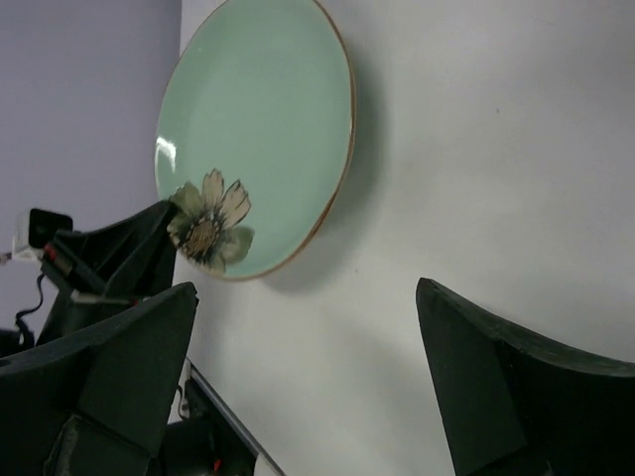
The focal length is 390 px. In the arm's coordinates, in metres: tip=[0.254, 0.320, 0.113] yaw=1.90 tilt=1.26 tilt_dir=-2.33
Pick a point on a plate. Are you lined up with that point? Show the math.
Plate: at (253, 130)
Where the gripper would land, going straight down: (452, 289)
Offset right in the image ≈ -0.139 m
Offset up in the image ≈ 0.123 m
Image right, in the arm's axes = (cos(yaw), sin(yaw)) = (cos(1.90), sin(1.90)) = (-0.323, 0.946)
Image up, in the arm's axes = (-sin(yaw), cos(yaw)) = (-0.946, -0.323)
Move = offset right × image right + offset up × image up = -0.139 × (-0.323, 0.946) + 0.123 × (-0.946, -0.323) = (-0.071, -0.171) m
Target = tip + move = (0.254, 0.320) + (-0.071, -0.171) = (0.183, 0.149) m
Length of the move = √((-0.071)² + (-0.171)²) = 0.185 m
Lined up (within 0.02 m)? 0.185 ≥ 0.02, so no
